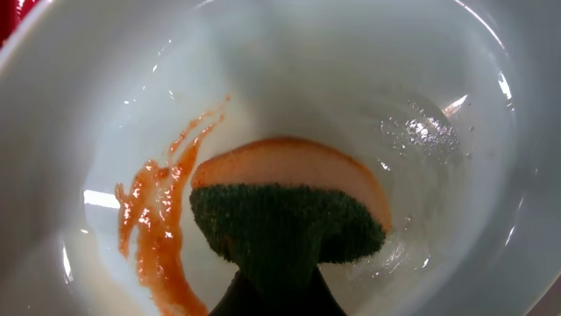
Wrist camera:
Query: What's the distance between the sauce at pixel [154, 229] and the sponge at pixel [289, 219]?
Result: 0.048 m
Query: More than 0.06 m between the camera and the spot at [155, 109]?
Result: yes
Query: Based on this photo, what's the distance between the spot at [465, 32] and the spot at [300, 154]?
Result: 0.062 m
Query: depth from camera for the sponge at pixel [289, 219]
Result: 0.075 m
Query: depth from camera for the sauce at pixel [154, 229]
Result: 0.093 m
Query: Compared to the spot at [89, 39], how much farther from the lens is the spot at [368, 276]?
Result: 0.051 m
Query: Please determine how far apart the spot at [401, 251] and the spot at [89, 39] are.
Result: 0.127 m
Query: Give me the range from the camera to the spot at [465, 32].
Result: 0.085 m
